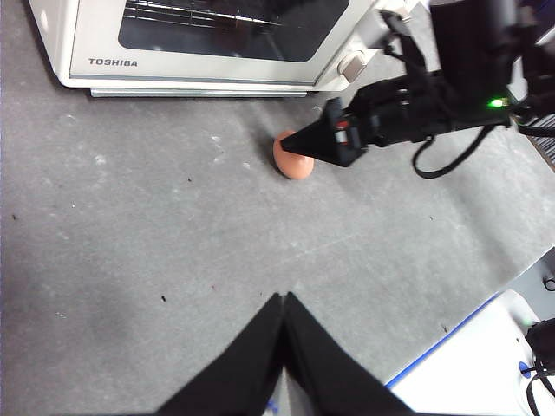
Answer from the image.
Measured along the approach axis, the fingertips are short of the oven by 25 centimetres.
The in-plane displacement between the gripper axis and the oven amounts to 15 centimetres to the left and 7 centimetres up.
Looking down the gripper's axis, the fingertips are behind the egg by 32 centimetres.
